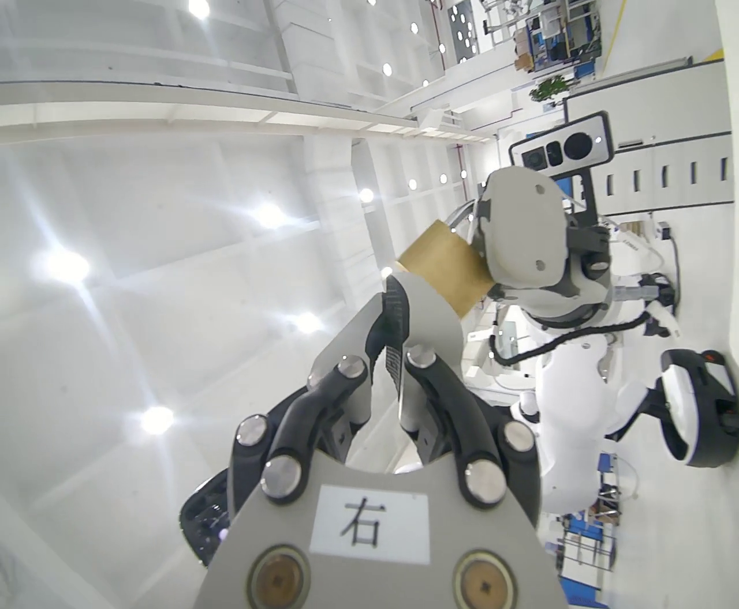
Q: What is the distance between the camera and the surface at 134,172, in metres? Answer in JSON.
A: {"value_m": 2.59}
Q: The surface at 321,220 closer than 2 m to the lens? Answer in JSON.
A: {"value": false}
Q: Give the depth of the surface at 166,212 relative to the camera. [metres] Answer in JSON.
A: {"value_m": 2.82}
Q: Where along the depth axis is the surface at 117,545, counting from the camera, in metres? Answer in JSON.
A: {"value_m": 2.37}
